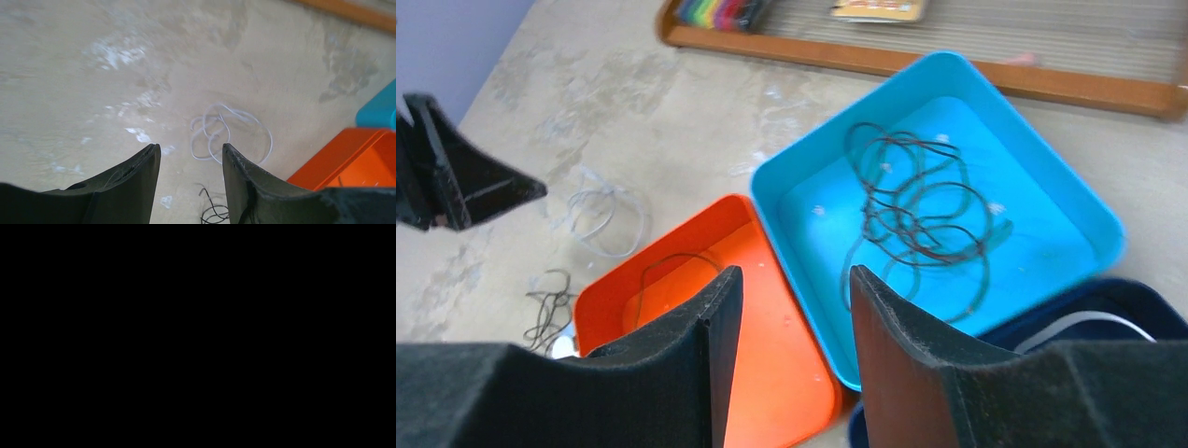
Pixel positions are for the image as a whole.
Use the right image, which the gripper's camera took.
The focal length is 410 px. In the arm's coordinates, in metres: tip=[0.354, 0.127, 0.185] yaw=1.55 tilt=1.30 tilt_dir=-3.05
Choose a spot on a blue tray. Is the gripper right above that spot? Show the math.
Blue tray: at (1068, 187)
Going straight down, the gripper lands at: (885, 333)
Offset right in the image ~ 0.128 m
Offset up in the image ~ 0.076 m
Image right, in the arm's axes = (cos(yaw), sin(yaw)) = (cos(1.55), sin(1.55)) = (0.021, 1.000)
Image up, in the arm's axes = (-sin(yaw), cos(yaw)) = (-1.000, 0.021)
Move = offset right * image right + offset up * image up = 0.128 * (0.021, 1.000) + 0.076 * (-1.000, 0.021) = (-0.073, 0.130) m
New position = tip + move = (0.354, 0.127) + (-0.073, 0.130) = (0.281, 0.257) m
Distance to move = sqrt((-0.073)**2 + 0.130**2) = 0.149 m
Lined up (within 0.02 m)? 0.149 >= 0.02, so no
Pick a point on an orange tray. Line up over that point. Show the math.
Orange tray: at (769, 375)
Going straight down, the gripper lands at: (885, 333)
Offset right in the image ~ -0.092 m
Offset up in the image ~ -0.028 m
Image right, in the arm's axes = (cos(yaw), sin(yaw)) = (cos(1.55), sin(1.55)) = (0.021, 1.000)
Image up, in the arm's axes = (-sin(yaw), cos(yaw)) = (-1.000, 0.021)
Move = offset right * image right + offset up * image up = -0.092 * (0.021, 1.000) + (-0.028) * (-1.000, 0.021) = (0.026, -0.093) m
New position = tip + move = (0.354, 0.127) + (0.026, -0.093) = (0.380, 0.034) m
Distance to move = sqrt(0.026**2 + (-0.093)**2) = 0.097 m
Lined up before moving (within 0.02 m)? 0.097 >= 0.02, so no
